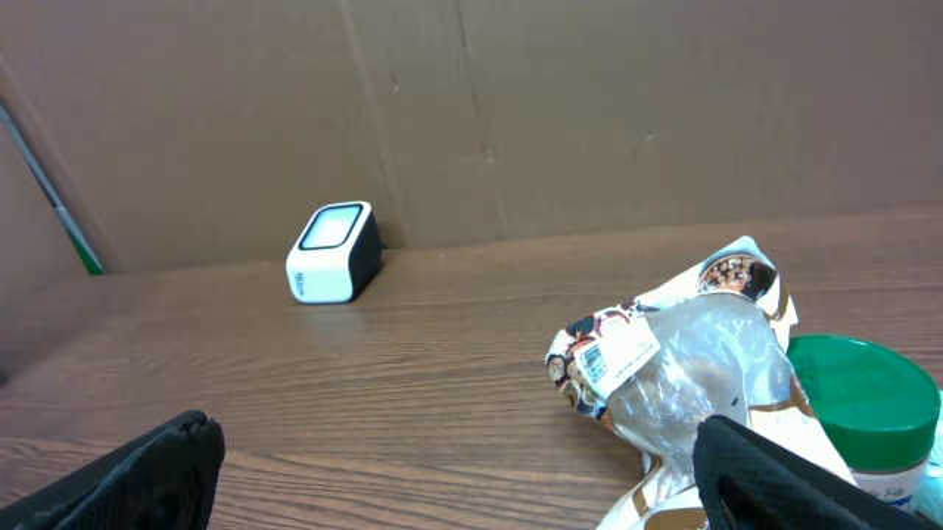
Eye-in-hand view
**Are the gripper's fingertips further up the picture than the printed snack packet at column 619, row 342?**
No.

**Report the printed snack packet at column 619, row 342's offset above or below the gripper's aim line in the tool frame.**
0.088 m down.

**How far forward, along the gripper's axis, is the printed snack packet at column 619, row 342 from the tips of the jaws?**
Around 0.164 m.

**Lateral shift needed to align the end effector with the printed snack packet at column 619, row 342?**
0.088 m to the right.

